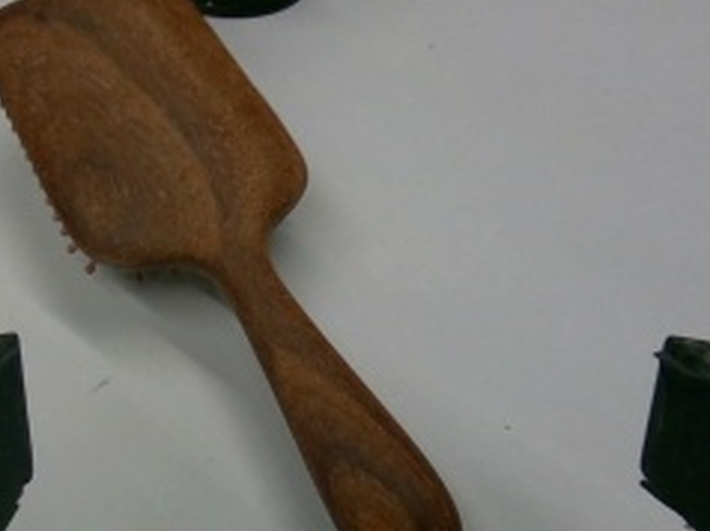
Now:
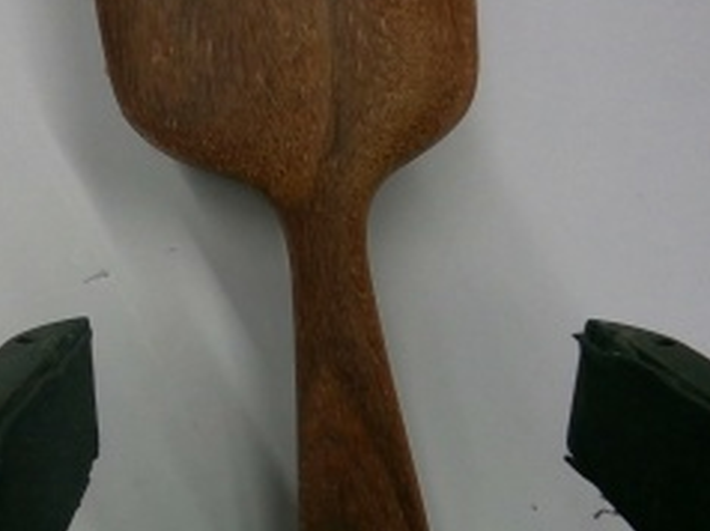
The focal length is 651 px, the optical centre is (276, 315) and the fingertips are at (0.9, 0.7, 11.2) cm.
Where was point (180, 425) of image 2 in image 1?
[198, 463]
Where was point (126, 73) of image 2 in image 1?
[79, 225]
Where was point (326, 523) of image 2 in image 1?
[327, 455]
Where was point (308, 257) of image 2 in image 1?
[236, 286]
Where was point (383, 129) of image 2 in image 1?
[252, 197]
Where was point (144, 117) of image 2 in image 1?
[98, 244]
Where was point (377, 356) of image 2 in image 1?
[313, 331]
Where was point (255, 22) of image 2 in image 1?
[149, 167]
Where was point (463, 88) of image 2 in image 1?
[296, 165]
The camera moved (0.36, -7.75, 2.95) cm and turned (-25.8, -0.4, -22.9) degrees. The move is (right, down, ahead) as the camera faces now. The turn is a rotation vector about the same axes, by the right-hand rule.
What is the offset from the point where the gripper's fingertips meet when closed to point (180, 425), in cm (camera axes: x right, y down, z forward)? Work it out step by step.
In image 1: (198, 463)
Lens distortion: small
With the camera's turn undone = (198, 463) rotated by (25.8, 0.4, 22.9) degrees = (209, 131)
Parallax in y = 131 - 425 = -294 px
Pixels from centre = 131 - 315 = -184 px
Depth = (focal length · move down - pixels from centre · move ahead) / parallax = (651 · (-7.75) - (-184) · 2.95) / (-294) = (-5045.25 - (-542.8)) / (-294) = -4502.45 / (-294) = 15.3 cm
Right of the camera = (x - centre x) · depth / focal length = (180 - 276) · 15.3 / 651 = -2.3 cm
Down from the camera = (y - centre y) · depth / focal length = (425 - 315) · 15.3 / 651 = 2.6 cm
From the fingertips = (right, down, depth) - fingertips = (-2.3, 2.6, 15.3) - (0.9, 0.7, 11.2) = (-3.2, 1.9, 4.1) cm
Between the fingers? no
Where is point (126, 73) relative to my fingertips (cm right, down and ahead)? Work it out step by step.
In image 1: (79, 225)
Lens distortion: small
With the camera's turn undone = (79, 225) rotated by (25.8, 0.4, 22.9) degrees = (170, -202)
Parallax in y = -202 - 73 = -275 px
Pixels from centre = -202 - 315 = -517 px
Depth = (focal length · move down - pixels from centre · move ahead) / parallax = (651 · (-7.75) - (-517) · 2.95) / (-275) = (-5045.25 - (-1525.15)) / (-275) = -3520.1 / (-275) = 12.8 cm
Right of the camera = (x - centre x) · depth / focal length = (126 - 276) · 12.8 / 651 = -2.9 cm
Down from the camera = (y - centre y) · depth / focal length = (73 - 315) · 12.8 / 651 = -4.8 cm
From the fingertips = (right, down, depth) - fingertips = (-2.9, -4.8, 12.8) - (0.9, 0.7, 11.2) = (-3.8, -5.5, 1.6) cm
Between the fingers? no
